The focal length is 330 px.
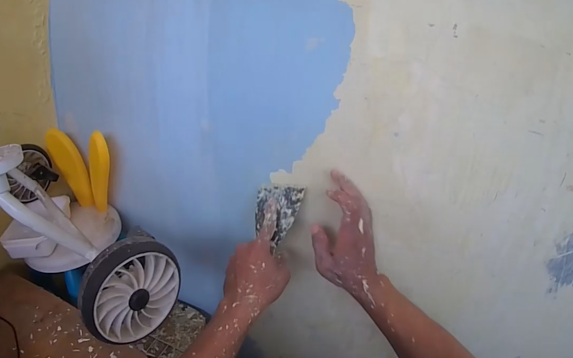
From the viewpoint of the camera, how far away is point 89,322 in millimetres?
254

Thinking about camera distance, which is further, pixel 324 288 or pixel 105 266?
pixel 324 288

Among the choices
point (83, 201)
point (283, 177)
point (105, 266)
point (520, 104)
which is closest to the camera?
point (105, 266)

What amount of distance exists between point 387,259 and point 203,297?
1.372ft

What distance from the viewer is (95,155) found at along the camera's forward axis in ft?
1.787

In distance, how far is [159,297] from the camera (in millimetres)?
332

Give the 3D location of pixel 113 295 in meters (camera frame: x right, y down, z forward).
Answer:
(-0.175, 0.116, 0.284)

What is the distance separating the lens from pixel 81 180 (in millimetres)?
621

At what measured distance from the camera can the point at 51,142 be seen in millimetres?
593

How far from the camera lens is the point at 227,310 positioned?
0.370 meters

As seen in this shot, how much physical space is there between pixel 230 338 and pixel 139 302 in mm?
114

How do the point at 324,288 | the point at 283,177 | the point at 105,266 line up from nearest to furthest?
the point at 105,266
the point at 283,177
the point at 324,288

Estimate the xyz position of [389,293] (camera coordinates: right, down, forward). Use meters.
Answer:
(0.136, 0.146, 0.393)

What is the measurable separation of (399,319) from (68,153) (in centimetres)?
70.9

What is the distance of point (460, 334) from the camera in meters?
0.486

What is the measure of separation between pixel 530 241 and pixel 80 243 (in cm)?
63.2

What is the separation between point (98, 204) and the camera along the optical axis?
0.620 metres

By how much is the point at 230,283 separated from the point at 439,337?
0.897ft

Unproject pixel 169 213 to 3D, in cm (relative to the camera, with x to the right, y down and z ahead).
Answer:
(-22.9, 6.5, 60.8)

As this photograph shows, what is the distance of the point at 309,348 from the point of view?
62.6 centimetres

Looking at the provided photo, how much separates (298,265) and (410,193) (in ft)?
0.765

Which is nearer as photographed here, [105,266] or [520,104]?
[105,266]
